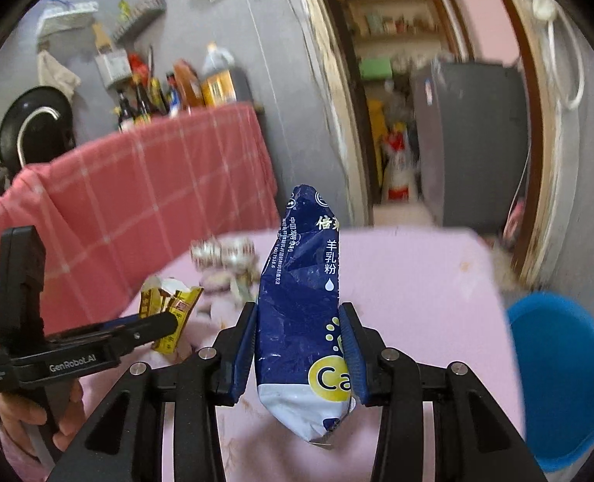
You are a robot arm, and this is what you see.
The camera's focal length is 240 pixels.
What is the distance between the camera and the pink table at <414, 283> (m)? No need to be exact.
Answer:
0.20 meters
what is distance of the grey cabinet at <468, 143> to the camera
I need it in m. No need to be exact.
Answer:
0.76 meters
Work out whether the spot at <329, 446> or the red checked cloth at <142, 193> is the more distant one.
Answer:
the red checked cloth at <142, 193>
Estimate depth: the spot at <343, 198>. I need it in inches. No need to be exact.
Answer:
29 inches
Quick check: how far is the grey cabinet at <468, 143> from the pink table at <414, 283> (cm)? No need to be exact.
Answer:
96 centimeters
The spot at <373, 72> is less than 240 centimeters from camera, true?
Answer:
yes
